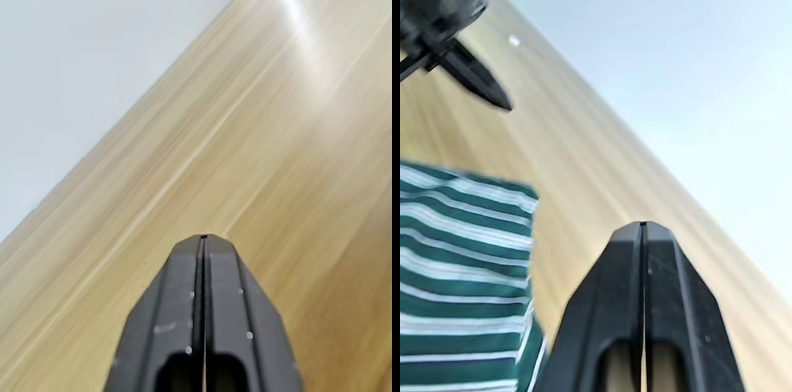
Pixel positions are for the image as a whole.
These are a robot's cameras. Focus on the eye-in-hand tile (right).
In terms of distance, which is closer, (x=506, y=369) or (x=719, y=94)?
(x=506, y=369)

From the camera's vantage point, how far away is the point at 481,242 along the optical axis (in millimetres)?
258

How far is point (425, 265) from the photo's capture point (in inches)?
8.50

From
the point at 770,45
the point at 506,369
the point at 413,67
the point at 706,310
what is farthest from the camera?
the point at 770,45

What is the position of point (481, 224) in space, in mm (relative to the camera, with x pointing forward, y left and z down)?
(270, 118, 30)

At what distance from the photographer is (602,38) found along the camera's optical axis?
70.1 cm

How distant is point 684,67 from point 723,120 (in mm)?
162

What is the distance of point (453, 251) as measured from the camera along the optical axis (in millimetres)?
239

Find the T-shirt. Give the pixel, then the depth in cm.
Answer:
(435, 270), 21.7 cm

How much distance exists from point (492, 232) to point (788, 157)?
60.1 centimetres

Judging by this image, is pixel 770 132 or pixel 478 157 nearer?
pixel 478 157

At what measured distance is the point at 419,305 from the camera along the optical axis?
19.2cm

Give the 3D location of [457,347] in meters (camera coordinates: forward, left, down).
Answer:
(0.186, 0.100, 0.111)

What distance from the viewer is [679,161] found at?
0.662 m

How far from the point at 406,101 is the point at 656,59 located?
53.7 centimetres

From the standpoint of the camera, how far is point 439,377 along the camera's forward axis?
0.168 meters

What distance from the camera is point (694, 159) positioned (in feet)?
2.097

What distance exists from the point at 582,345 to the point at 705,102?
0.651 m
